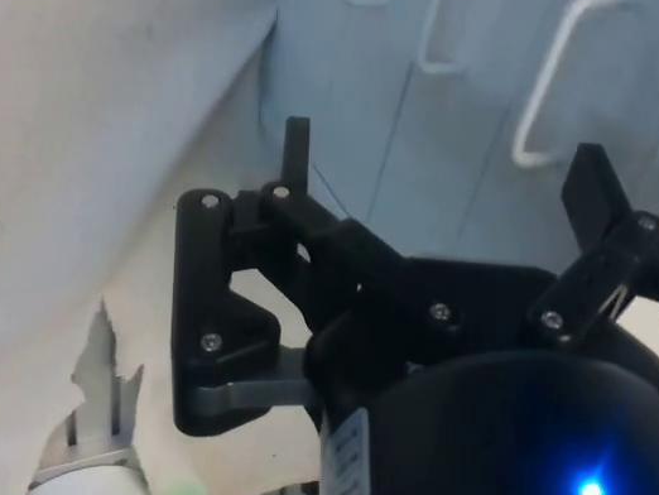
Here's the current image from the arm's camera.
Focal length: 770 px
### Out of the point at pixel column 546, row 76 and the spot at column 267, row 71, which one is the farther away?
spot at column 267, row 71

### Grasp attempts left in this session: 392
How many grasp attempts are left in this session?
There are 392 grasp attempts left.

### How much distance separates the camera from the spot at column 636, row 186 in m? Digits only.
0.263

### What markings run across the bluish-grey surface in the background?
Thin, dark straight lines

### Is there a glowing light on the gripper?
Yes, a light is glowing on it.

### depth from camera for the spot at column 71, row 62
I need it in m. Digits only.
0.496

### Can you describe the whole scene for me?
A black mechanical gripper with open jointed fingers fills the lower right of the view. Behind it are a bluish-grey surface with straight lines and pale curved bars, and a large plain off-white area on the left. A grey and white object with a ragged-looking outline is in the lower left corner.

